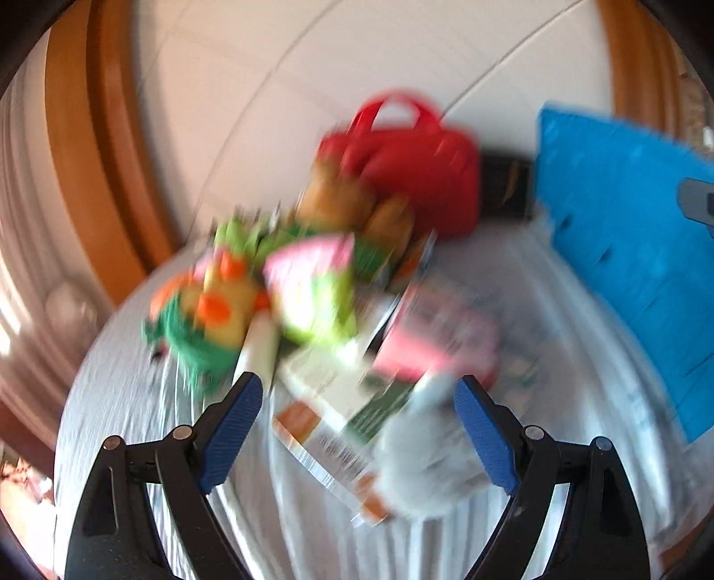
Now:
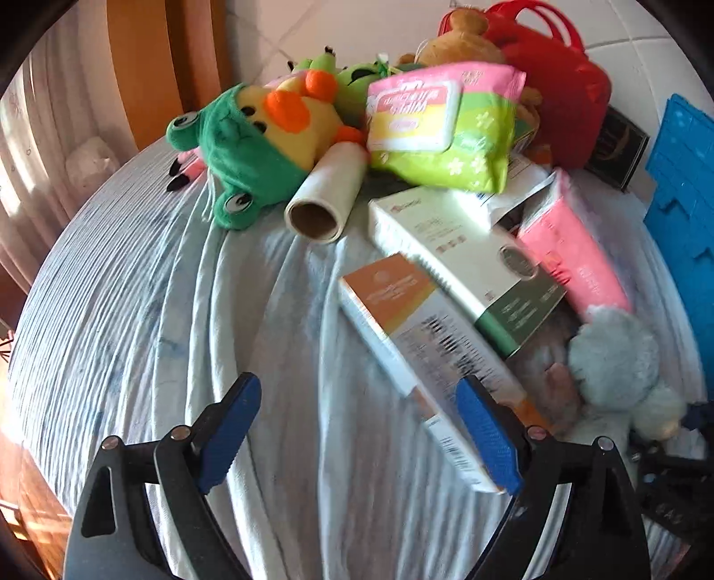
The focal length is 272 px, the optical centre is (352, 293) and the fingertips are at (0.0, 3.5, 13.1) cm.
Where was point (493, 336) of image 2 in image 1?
[357, 437]
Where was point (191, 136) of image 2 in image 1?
[158, 333]
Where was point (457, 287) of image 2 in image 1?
[331, 412]
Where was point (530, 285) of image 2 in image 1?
[384, 395]
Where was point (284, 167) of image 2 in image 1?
[223, 353]
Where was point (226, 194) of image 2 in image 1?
[195, 371]
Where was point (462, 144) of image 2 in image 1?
[322, 312]
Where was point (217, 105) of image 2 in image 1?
[169, 312]
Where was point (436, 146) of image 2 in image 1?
[309, 317]
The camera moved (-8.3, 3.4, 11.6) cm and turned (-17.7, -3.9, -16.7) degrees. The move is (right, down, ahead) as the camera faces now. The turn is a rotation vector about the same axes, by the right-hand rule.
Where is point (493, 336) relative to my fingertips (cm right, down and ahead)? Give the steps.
In image 1: (357, 437)
Lens distortion: too large to triangulate
Depth ≈ 15.1 cm
Right of the camera ≈ 8.8 cm
Down from the camera ≈ 2.7 cm
Offset = (right, down, depth) − fingertips = (8.8, 2.7, 15.1) − (0.0, 3.5, 13.1) = (8.8, -0.8, 2.0) cm
If I closed now, would that point be between the fingertips? no
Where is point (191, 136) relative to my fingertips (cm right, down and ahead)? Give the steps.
In image 1: (158, 333)
Lens distortion: too large to triangulate
Depth ≈ 19.4 cm
Right of the camera ≈ -15.4 cm
Down from the camera ≈ -15.1 cm
Offset = (right, down, depth) − fingertips = (-15.4, -15.1, 19.4) − (0.0, 3.5, 13.1) = (-15.4, -18.6, 6.3) cm
If I closed now, would that point be between the fingertips? no
